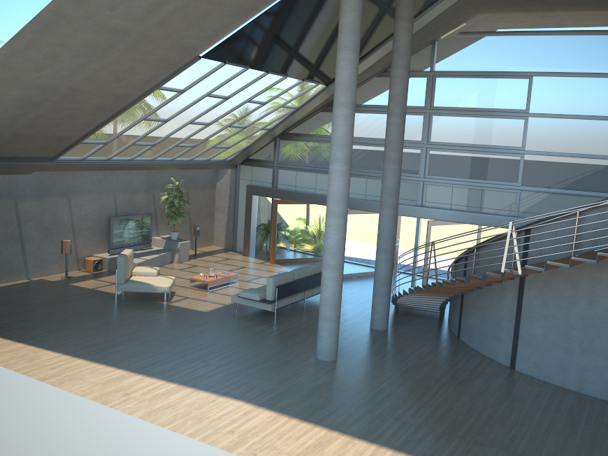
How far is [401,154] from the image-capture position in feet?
40.9

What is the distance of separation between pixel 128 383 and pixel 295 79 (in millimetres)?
8252

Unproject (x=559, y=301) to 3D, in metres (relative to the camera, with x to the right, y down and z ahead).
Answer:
(4.25, 1.22, 10.28)

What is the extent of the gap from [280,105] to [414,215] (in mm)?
4536

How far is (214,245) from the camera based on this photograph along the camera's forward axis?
69.9ft

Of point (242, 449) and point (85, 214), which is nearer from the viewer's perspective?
point (242, 449)

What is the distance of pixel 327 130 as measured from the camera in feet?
58.4

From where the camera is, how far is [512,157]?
15.2 meters

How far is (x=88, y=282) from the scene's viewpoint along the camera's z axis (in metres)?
15.3

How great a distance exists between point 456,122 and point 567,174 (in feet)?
9.69

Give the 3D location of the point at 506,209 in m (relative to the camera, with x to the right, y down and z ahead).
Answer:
(5.03, -0.46, 15.35)

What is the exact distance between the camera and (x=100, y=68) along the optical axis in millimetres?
10773

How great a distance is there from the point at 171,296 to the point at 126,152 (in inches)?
150

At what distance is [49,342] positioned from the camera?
11.0 m

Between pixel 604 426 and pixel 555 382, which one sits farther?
pixel 555 382

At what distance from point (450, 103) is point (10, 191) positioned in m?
10.9

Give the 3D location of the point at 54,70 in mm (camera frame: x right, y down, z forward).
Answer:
(-4129, -2606, 10274)

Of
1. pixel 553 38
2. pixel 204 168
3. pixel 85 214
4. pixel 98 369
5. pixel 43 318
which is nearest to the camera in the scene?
pixel 98 369

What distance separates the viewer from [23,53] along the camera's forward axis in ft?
31.0

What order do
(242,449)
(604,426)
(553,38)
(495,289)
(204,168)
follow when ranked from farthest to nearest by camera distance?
(204,168), (553,38), (495,289), (604,426), (242,449)

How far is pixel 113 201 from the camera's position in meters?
17.3

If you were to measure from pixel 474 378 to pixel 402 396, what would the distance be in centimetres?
165
